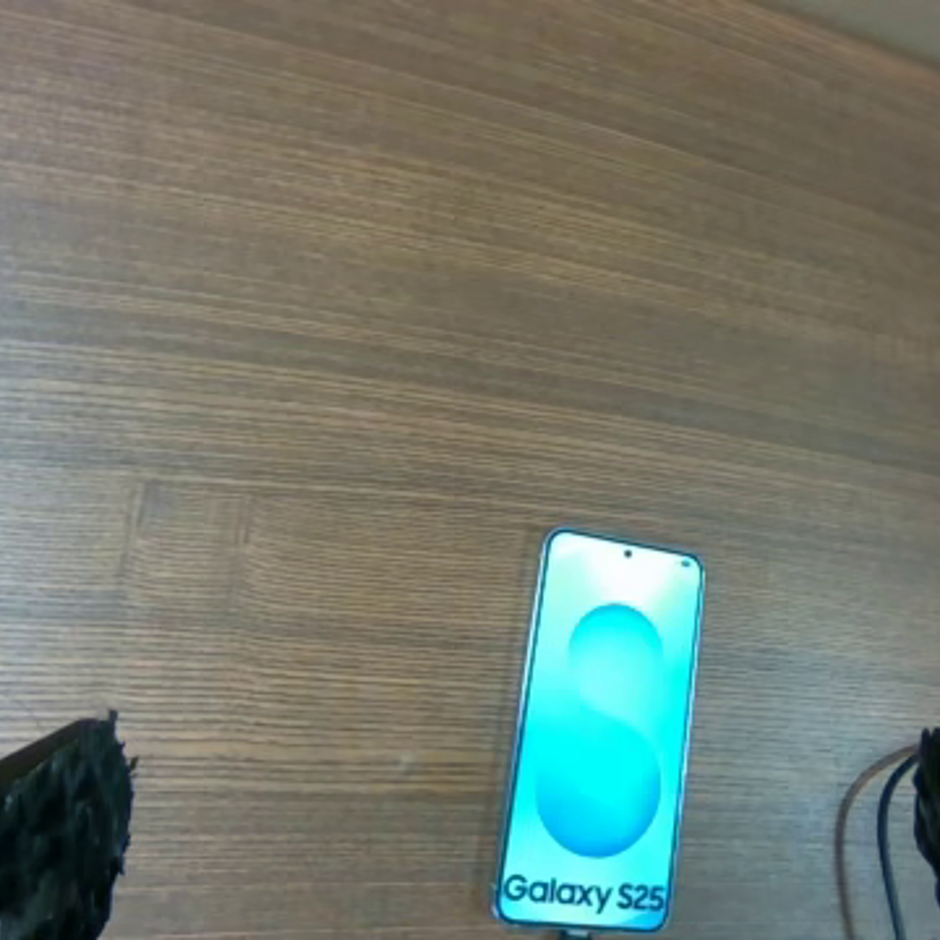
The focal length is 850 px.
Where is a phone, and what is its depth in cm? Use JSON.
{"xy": [586, 873], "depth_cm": 31.4}
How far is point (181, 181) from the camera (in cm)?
32.5
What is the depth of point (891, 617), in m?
0.389
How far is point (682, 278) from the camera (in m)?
0.389
